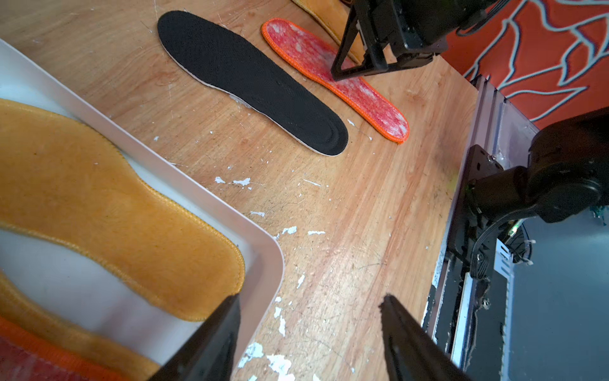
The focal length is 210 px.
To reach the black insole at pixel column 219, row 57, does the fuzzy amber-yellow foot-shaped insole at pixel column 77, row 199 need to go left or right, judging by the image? right
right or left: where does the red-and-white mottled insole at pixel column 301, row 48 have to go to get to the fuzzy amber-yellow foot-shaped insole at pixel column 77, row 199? left
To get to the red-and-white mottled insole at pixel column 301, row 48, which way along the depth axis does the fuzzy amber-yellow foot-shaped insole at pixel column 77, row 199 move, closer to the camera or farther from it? farther
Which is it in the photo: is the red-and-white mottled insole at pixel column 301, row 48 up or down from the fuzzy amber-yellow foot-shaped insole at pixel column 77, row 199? up
